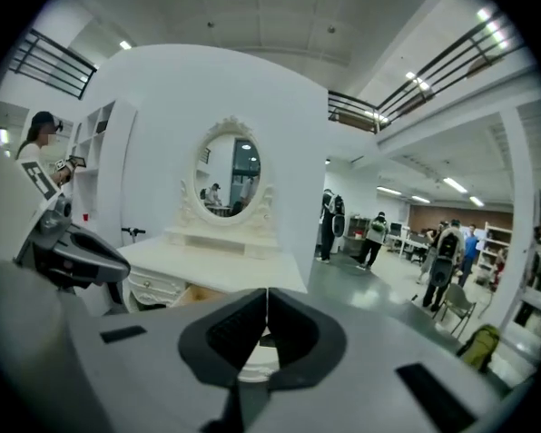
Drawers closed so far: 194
[request] So how far away from us is the surface at column 155, row 252 in this picture? Reply in plain English.
[reply] Depth: 22.8 in.
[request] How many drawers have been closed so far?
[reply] 194 drawers
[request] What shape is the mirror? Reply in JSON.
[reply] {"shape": "oval"}
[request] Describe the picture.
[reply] A gripper is in front of a white dressing table with an ornate mirror, in a large bright room where several people are standing around.
[request] Depth check: is the surface at column 291, row 276 in front of the surface at column 364, row 207 from the camera's point of view?
[reply] yes
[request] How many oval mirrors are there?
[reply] There is one oval mirror.
[request] For this image, determine the depth of the surface at column 381, row 307. Reply in plain English.
[reply] Roughly 52.6 in.
[request] What is the distance between the camera and the table @ column 219, row 257? Reply in plain English.
[reply] Close to 26.9 in.
